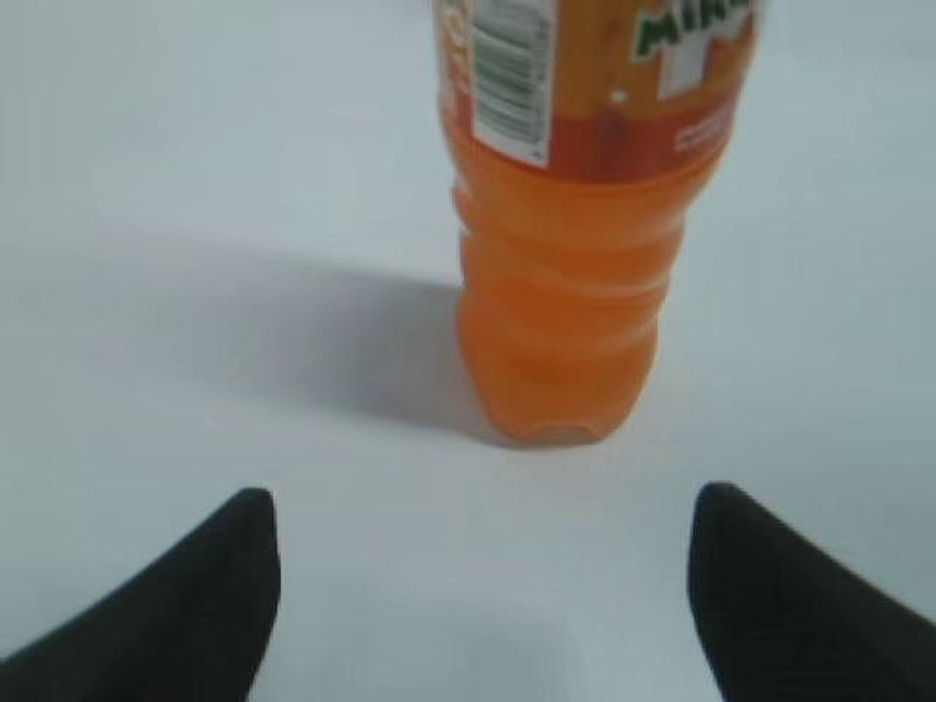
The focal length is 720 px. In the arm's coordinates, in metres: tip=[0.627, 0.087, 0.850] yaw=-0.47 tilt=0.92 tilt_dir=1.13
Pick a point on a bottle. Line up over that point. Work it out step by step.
Bottle: pixel (574, 274)
Spot straight below the gripper: (490, 621)
Offset right in the picture: about 0.020 m
Offset up in the picture: about 0.064 m
Picture right, in the arm's axes = (cos(yaw), sin(yaw)) = (cos(-0.47), sin(-0.47)) = (0.892, -0.453)
Picture up, in the arm's axes = (-sin(yaw), cos(yaw)) = (0.453, 0.892)
Move = offset right * picture right + offset up * picture up = 0.020 * (0.892, -0.453) + 0.064 * (0.453, 0.892) = (0.047, 0.048) m
Target = tip + move = (0.627, 0.087) + (0.047, 0.048) = (0.674, 0.135) m
Distance to move = sqrt(0.047^2 + 0.048^2) = 0.067 m
Already lined up (within 0.02 m)? 0.067 >= 0.02, so no
